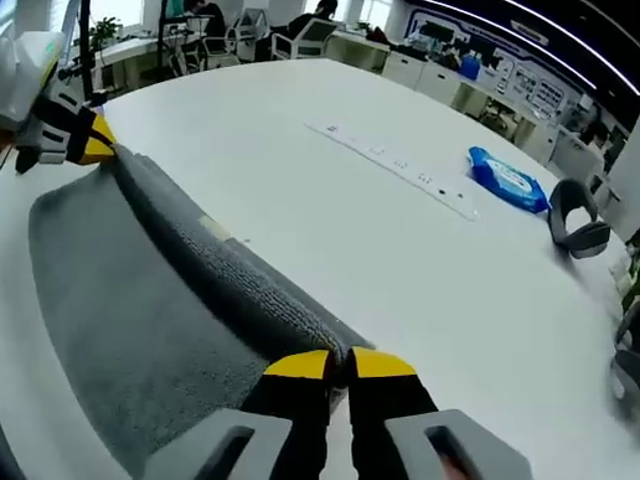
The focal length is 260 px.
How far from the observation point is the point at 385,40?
2.652 metres

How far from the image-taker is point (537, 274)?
0.840ft

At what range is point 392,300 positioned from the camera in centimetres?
20.4

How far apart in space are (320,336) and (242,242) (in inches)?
4.91

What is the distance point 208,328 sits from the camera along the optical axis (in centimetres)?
15.7

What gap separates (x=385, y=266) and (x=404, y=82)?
2.593m

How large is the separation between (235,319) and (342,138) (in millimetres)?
317

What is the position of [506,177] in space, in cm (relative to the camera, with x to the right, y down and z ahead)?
(33.1, -10.9, 37.1)

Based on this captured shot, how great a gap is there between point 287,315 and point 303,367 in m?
0.046

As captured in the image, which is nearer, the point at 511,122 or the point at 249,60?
the point at 249,60

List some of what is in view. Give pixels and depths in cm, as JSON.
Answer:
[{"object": "towel", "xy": [133, 303], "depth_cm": 15.7}, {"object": "blue packet", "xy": [507, 179], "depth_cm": 36.9}, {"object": "power strip", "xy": [400, 166], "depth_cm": 35.4}]

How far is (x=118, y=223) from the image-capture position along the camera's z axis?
0.650ft

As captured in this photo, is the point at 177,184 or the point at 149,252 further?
the point at 177,184

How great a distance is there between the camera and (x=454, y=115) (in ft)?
2.163

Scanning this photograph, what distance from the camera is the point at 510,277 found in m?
0.245

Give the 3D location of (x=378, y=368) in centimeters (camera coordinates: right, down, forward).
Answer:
(2.2, 4.9, 8.8)

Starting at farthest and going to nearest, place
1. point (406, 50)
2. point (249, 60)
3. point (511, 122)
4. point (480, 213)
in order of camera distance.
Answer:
point (511, 122), point (249, 60), point (406, 50), point (480, 213)

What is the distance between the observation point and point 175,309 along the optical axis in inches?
6.34
